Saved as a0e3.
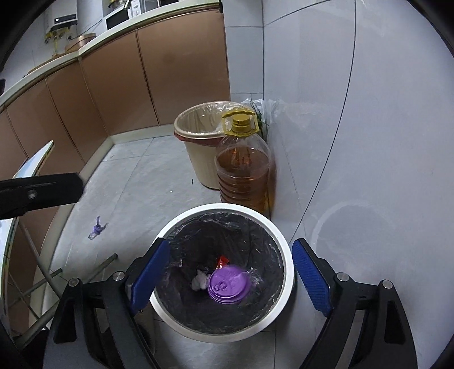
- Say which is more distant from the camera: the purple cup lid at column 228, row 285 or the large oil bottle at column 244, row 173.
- the large oil bottle
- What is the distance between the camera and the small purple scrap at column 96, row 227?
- 59.8 cm
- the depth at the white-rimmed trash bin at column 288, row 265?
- 24.4 cm
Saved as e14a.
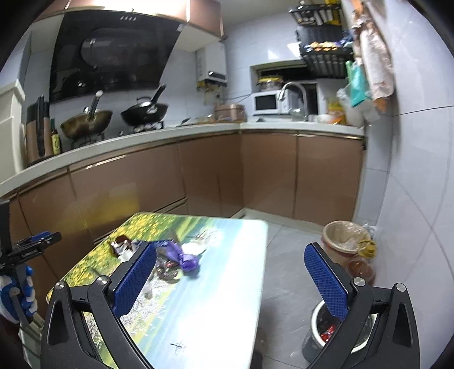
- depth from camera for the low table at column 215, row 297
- 32.8 cm
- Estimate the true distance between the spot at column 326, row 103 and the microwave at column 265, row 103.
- 62.4 cm
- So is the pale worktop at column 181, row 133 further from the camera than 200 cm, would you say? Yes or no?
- no
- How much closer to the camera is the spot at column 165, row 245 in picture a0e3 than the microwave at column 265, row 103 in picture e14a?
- 149.0 cm
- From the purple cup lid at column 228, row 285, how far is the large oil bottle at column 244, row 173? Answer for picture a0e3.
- 27.5 cm
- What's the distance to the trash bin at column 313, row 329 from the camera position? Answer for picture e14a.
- 35.3 cm
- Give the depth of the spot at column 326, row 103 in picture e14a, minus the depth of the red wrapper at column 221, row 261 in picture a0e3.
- 83.4 cm
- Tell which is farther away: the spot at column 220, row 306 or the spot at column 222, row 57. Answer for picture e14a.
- the spot at column 222, row 57
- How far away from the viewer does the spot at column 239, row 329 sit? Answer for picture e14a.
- 25.2 cm
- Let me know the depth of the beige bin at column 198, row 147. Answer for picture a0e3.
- 52.9 cm
